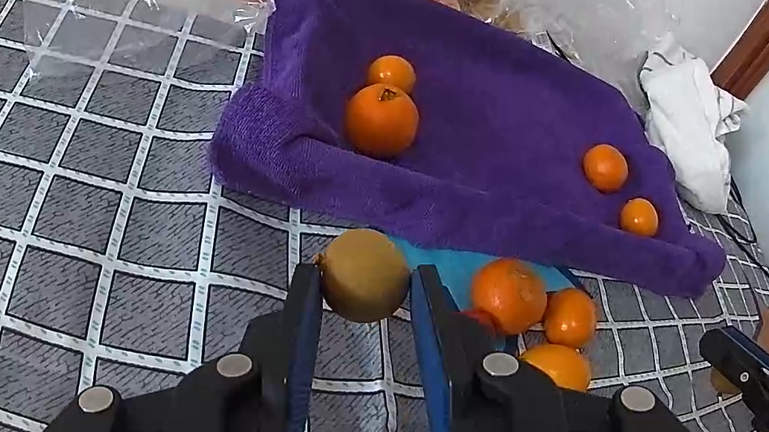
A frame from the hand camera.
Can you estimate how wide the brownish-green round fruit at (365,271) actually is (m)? Maybe 0.024 m.
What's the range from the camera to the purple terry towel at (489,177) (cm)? That's 29.8 cm.
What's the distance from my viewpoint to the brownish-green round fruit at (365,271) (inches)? Around 4.6 in.
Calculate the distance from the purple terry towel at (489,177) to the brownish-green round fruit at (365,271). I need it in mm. That's roughly 200 mm.
